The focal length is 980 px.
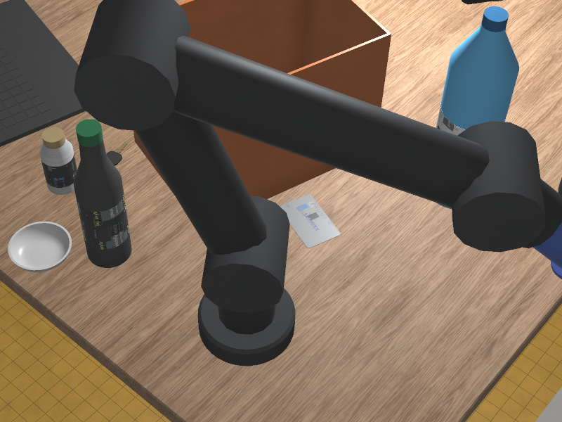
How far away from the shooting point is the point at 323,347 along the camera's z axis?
1.231 metres

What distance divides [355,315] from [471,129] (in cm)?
34.1

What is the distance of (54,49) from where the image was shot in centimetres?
157.7

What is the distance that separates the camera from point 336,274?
130.7 centimetres

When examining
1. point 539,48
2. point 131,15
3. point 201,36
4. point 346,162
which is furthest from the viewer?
point 539,48

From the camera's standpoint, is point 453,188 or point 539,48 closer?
point 453,188

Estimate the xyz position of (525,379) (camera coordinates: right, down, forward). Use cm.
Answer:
(55.9, 38.5, 223.3)

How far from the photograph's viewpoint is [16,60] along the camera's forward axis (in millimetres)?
1557

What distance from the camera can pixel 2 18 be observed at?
1.625 meters

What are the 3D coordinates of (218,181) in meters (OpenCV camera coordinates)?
(-0.065, -0.030, 1.011)

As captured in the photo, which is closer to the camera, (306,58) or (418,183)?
(418,183)

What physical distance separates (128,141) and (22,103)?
17.9cm

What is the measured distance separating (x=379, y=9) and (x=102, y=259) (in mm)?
702

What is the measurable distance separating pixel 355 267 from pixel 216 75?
48.1 cm

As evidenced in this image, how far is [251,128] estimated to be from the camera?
3.066ft

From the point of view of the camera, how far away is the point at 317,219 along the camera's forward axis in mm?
1369

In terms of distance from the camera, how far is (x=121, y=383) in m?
2.199
